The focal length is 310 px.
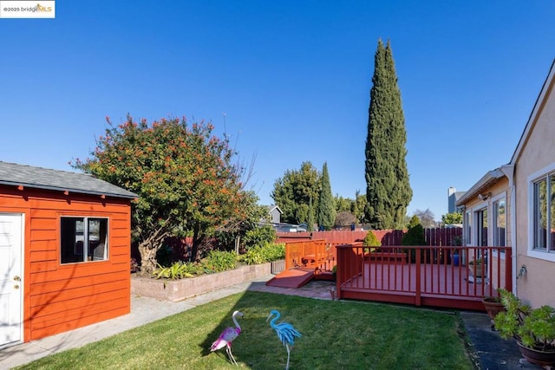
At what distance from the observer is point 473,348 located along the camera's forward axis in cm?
421

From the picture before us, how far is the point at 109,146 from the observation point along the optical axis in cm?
934

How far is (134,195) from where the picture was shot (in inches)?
269

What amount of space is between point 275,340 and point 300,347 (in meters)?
0.49

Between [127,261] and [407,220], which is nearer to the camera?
[127,261]

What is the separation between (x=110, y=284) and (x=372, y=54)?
72.2 feet

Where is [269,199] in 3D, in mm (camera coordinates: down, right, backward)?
(1867, -1044, -39500)

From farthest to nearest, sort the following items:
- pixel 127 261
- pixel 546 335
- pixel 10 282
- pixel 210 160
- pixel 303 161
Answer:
pixel 303 161 → pixel 210 160 → pixel 127 261 → pixel 10 282 → pixel 546 335

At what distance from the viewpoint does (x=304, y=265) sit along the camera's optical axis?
1127 cm

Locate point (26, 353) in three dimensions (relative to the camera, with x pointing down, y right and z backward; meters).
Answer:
(2.45, -3.64, -4.52)

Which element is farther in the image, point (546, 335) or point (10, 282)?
point (10, 282)

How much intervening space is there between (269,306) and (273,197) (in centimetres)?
3320

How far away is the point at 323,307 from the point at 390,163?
54.2 feet

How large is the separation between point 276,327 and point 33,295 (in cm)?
418

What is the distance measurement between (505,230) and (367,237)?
27.2 feet

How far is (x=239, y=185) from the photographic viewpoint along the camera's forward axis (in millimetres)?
11484

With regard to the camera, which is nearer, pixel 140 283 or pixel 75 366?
pixel 75 366

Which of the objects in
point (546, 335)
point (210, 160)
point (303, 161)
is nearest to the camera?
point (546, 335)

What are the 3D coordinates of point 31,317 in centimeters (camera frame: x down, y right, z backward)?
(213, -394, -500)

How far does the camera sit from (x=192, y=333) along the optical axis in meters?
5.23

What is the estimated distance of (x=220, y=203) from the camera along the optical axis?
31.5ft

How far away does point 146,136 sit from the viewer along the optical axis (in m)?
9.33

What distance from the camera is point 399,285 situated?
7.45 metres
